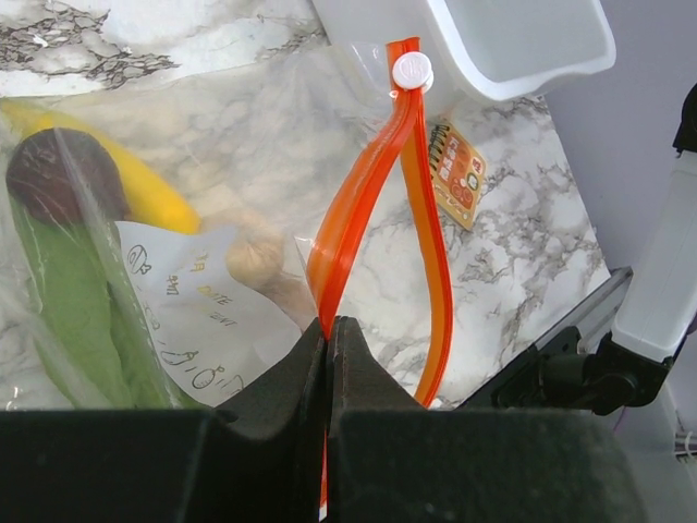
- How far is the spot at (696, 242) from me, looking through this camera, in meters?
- About 0.376 m from the camera.
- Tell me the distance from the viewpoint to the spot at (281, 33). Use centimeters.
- Close to 44.2 cm.
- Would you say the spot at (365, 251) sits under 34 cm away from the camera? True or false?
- false
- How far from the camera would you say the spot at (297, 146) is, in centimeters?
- Close to 42.1 cm.
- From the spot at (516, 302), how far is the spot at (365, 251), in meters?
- It comes to 0.232 m.
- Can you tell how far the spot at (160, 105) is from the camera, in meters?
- Around 0.360 m.
